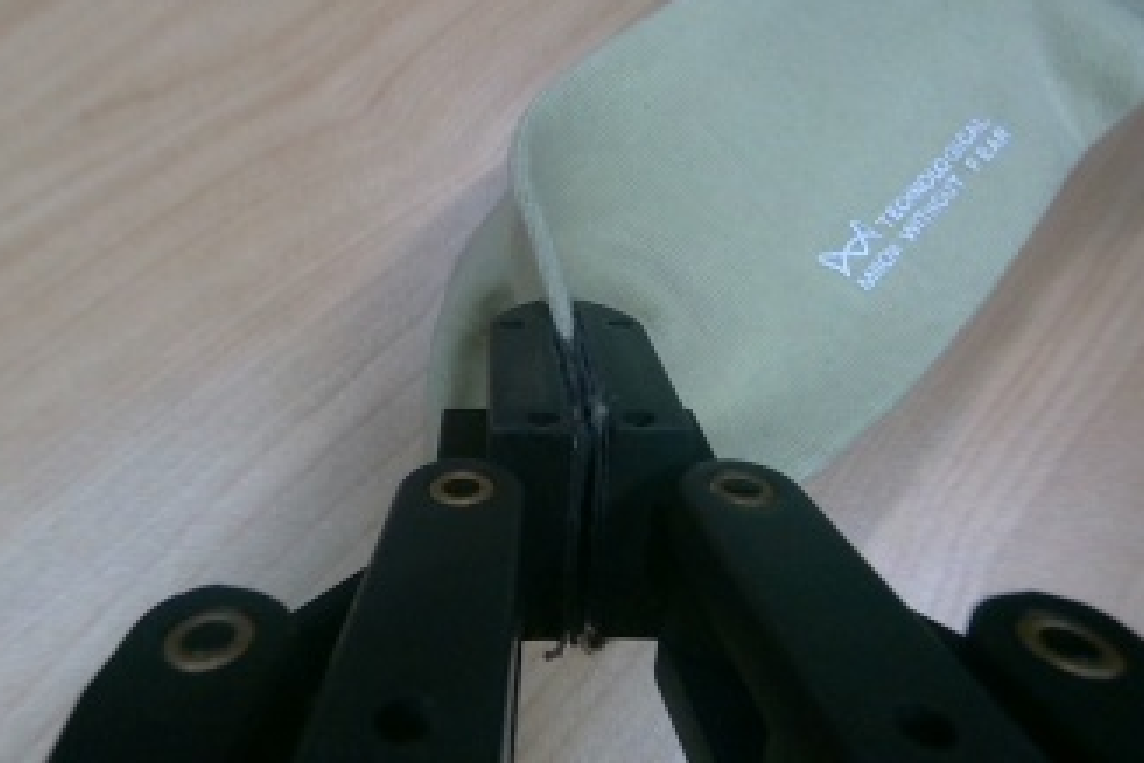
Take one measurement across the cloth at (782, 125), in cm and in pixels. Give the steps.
Physical span ≈ 7.7 cm
Endpoints: (662, 11), (974, 307)
Span in the image = √((974 - 662)² + (307 - 11)²) = 430 px
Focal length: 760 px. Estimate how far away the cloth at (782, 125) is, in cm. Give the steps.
Distance from the camera = focal length · physical span / span in the image = 760 · 7.7 / 430 = 13.6 cm
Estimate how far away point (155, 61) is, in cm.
19.5
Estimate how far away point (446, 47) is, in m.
0.198
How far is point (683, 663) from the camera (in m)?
0.075
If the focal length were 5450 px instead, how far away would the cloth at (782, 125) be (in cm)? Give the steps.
Distance from the camera = focal length · physical span / span in the image = 5450 · 7.7 / 430 = 97.6 cm
